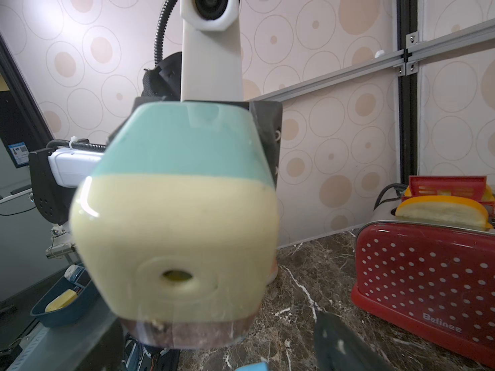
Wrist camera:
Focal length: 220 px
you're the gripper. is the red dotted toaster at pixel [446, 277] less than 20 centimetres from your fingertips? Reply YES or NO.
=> NO
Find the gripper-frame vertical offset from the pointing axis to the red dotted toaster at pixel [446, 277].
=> down: 14.7 centimetres
